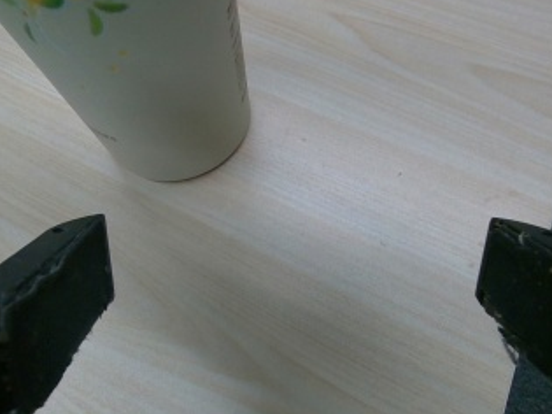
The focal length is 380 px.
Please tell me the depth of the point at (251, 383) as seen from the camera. 16.2 centimeters
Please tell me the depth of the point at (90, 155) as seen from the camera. 19.8 centimeters
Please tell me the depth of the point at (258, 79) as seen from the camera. 21.5 centimeters
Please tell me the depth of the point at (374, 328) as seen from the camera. 16.9 centimeters
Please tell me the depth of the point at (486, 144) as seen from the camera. 19.9 centimeters
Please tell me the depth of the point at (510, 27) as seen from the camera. 22.5 centimeters
